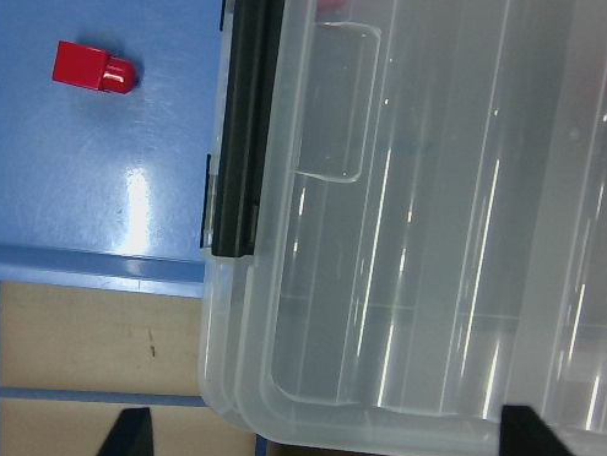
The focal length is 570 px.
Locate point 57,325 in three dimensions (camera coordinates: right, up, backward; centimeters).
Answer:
(-21.4, -8.4, -48.9)

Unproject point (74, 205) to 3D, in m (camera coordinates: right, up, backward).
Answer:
(-0.194, 0.019, -0.473)

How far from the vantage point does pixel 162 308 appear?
493 mm

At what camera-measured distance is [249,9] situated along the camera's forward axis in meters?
0.29

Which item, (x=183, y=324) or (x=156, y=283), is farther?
(x=183, y=324)

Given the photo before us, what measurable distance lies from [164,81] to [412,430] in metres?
0.32

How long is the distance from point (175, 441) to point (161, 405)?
3.7cm

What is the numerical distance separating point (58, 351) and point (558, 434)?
1.293 feet

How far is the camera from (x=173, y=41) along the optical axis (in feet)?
1.50

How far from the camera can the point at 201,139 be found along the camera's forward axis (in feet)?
1.55

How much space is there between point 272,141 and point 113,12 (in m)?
0.24

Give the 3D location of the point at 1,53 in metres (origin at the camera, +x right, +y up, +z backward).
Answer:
(-0.246, 0.143, -0.450)

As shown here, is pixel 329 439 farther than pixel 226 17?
Yes

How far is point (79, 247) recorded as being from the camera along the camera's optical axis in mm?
479

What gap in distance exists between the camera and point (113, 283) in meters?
0.46

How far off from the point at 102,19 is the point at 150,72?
5.7 centimetres

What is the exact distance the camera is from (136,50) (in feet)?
1.50

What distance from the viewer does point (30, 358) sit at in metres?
0.49

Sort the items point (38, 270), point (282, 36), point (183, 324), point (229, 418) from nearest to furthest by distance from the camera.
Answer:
point (282, 36)
point (229, 418)
point (38, 270)
point (183, 324)

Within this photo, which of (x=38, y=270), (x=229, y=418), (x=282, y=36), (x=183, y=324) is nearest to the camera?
(x=282, y=36)

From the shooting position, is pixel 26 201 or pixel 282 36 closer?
pixel 282 36

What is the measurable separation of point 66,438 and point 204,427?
122 millimetres

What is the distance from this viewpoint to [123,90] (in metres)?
0.44
